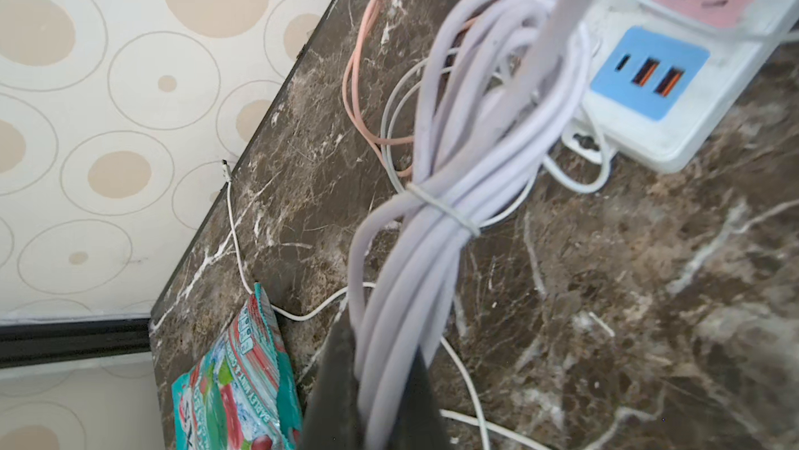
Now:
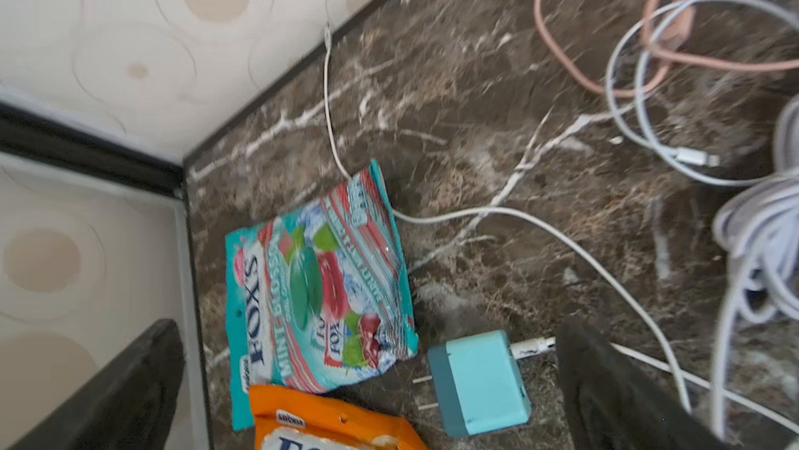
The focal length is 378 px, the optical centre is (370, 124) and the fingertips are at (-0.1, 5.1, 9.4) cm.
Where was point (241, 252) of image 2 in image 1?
[181, 398]
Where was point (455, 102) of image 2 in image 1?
[314, 207]
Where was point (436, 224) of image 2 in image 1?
[310, 326]
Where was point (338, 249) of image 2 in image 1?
[232, 380]
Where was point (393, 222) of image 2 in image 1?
[273, 339]
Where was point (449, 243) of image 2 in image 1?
[323, 344]
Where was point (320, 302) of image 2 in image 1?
[226, 435]
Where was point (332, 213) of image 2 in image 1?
[228, 346]
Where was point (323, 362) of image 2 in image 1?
out of view
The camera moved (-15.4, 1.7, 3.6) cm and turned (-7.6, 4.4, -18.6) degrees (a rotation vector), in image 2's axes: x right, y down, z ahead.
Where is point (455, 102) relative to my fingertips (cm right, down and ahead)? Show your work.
Same point in image 1: (314, 207)
Lens distortion: small
Without the rotation = (314, 207) rotated by (7.6, -4.4, 18.6) degrees = (270, 131)
Disparity in x = 270 - 455 = -185 px
Pixels from centre = 270 - 370 = -100 px
Depth = (focal length * move right - pixels from centre * move ahead) / disparity = (378 * (-15.4) - (-100) * 3.6) / (-185) = (-5821.2 - (-360)) / (-185) = -5461.2 / (-185) = 29.5 cm
Right of the camera = (x - centre x) * depth / focal length = (455 - 370) * 29.5 / 378 = 6.6 cm
Down from the camera = (y - centre y) * depth / focal length = (102 - 124) * 29.5 / 378 = -1.7 cm
From the fingertips = (right, down, depth) - fingertips = (6.6, -1.7, 29.5) - (-0.1, 5.1, 9.4) = (6.7, -6.8, 20.1) cm
Would the fingertips close on that exact spot? no
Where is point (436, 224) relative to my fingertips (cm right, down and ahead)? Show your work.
Same point in image 1: (310, 326)
Lens distortion: small
Without the rotation = (310, 326) rotated by (7.6, -4.4, 18.6) degrees = (233, 237)
Disparity in x = 233 - 436 = -203 px
Pixels from centre = 233 - 370 = -137 px
Depth = (focal length * move right - pixels from centre * move ahead) / disparity = (378 * (-15.4) - (-137) * 3.6) / (-203) = (-5821.2 - (-493.2)) / (-203) = -5328 / (-203) = 26.2 cm
Right of the camera: about 4.6 cm
Down from the camera: about 6.5 cm
From the fingertips = (right, down, depth) - fingertips = (4.6, 6.5, 26.2) - (-0.1, 5.1, 9.4) = (4.7, 1.4, 16.8) cm
Would the fingertips close on that exact spot? no
